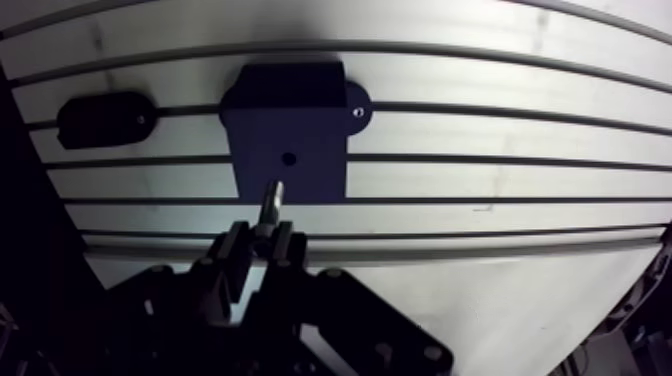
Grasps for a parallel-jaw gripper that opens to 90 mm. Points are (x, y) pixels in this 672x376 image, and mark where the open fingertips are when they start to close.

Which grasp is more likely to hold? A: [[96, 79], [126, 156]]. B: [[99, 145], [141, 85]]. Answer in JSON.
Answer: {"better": "A", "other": "slips"}

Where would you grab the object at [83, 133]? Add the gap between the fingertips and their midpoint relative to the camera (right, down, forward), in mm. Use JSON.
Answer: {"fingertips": [[89, 76], [122, 158]], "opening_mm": 86, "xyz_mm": [-196, -68, 286]}

